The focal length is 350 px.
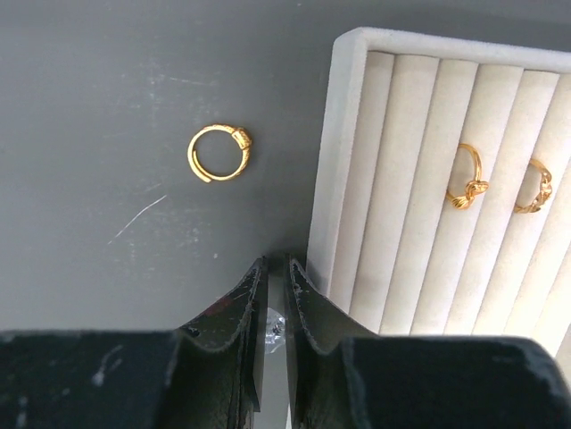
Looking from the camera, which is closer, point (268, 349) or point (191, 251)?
point (191, 251)

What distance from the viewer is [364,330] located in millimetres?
80

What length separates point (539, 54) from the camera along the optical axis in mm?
120

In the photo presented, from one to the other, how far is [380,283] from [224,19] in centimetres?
11.9

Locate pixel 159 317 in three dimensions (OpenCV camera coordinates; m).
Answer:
(-0.056, 0.045, 0.156)

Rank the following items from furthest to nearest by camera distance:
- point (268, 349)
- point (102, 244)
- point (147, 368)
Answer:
point (268, 349), point (102, 244), point (147, 368)

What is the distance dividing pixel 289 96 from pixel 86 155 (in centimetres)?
7.8

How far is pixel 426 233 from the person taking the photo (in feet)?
0.477

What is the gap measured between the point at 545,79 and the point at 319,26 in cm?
8.8

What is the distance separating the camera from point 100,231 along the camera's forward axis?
0.456 feet

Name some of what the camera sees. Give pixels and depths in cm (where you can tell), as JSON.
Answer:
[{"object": "small silver stud", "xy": [276, 325], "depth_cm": 16.2}, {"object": "loose gold ring", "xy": [219, 153]}, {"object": "beige ring tray", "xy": [343, 161]}]

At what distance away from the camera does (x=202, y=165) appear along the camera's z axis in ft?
0.439

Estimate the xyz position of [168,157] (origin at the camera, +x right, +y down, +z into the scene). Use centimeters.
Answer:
(-4.4, -2.3, 13.2)

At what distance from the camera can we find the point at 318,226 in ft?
0.454

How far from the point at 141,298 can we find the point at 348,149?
0.107m

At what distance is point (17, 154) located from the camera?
0.126 m

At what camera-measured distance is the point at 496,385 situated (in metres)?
0.031

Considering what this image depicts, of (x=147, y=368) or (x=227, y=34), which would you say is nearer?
(x=147, y=368)
